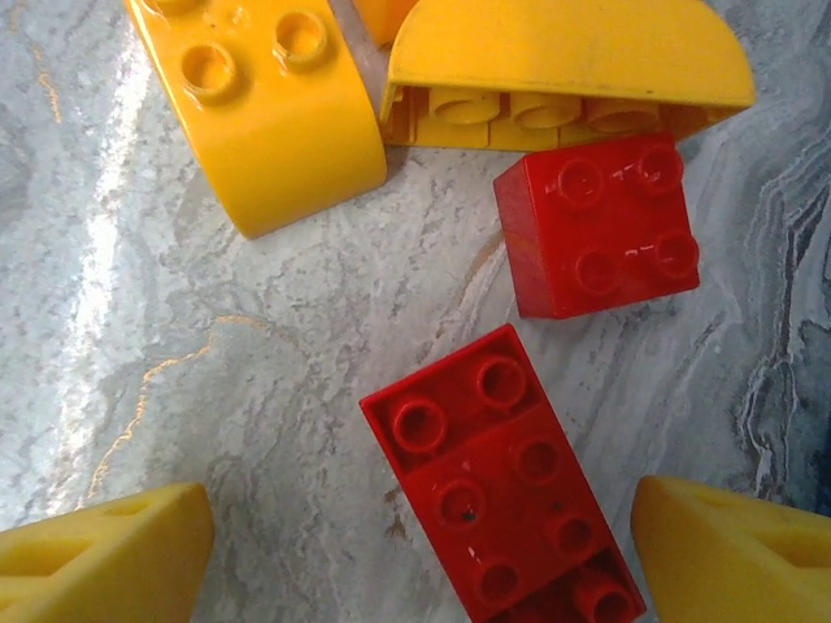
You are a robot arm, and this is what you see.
Q1. Moving the square red brick at (597, 227) away from the photo's centre by pushing: which side is the pusher on, right or left? Return JSON.
A1. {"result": "left"}

Q2. With pixel columns counted from the left edge, is the centre column minus the square red brick at (597, 227)'s column positive or negative? Return JSON.
A2. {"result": "negative"}

